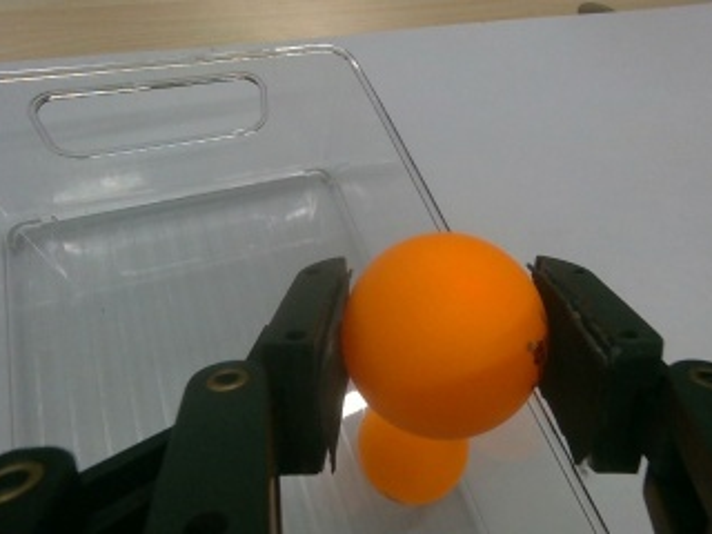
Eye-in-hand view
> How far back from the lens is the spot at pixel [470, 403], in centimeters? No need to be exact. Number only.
8
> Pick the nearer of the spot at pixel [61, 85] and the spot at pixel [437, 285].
spot at pixel [437, 285]
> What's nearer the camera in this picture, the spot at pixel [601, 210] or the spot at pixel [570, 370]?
spot at pixel [570, 370]
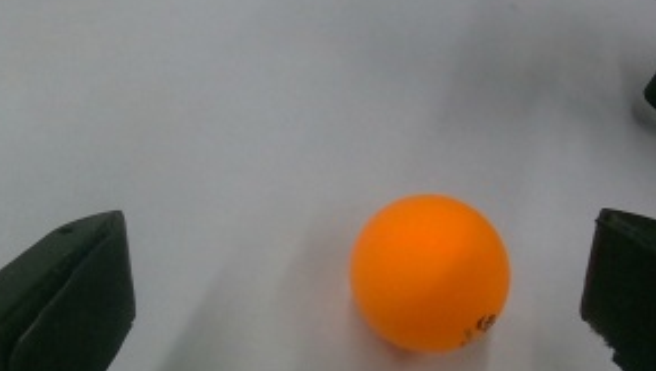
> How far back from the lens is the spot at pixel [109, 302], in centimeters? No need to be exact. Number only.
8
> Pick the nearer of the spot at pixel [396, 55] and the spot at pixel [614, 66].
spot at pixel [396, 55]
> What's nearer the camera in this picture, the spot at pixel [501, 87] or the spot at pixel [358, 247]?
spot at pixel [358, 247]
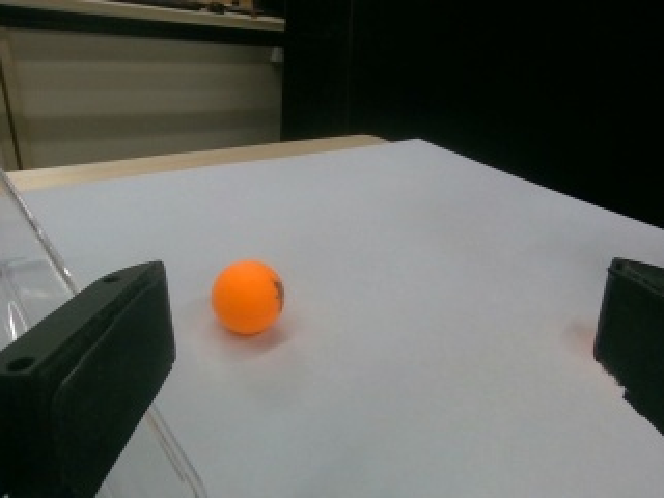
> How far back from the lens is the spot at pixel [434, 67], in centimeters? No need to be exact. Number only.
116
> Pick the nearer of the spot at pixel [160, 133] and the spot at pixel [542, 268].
spot at pixel [542, 268]
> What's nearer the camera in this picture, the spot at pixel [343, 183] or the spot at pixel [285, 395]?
spot at pixel [285, 395]
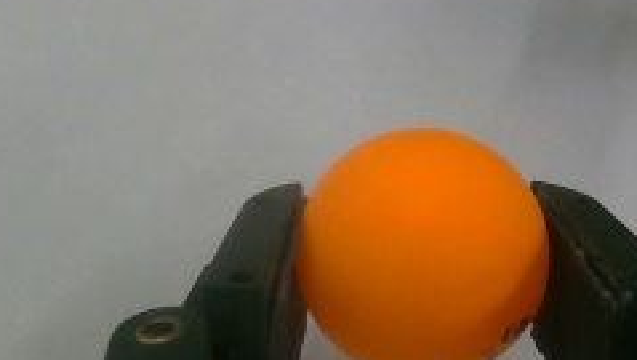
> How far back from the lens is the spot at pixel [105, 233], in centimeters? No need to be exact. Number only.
15
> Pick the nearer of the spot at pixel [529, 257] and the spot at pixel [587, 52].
spot at pixel [529, 257]
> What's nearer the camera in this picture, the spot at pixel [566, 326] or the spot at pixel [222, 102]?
spot at pixel [566, 326]
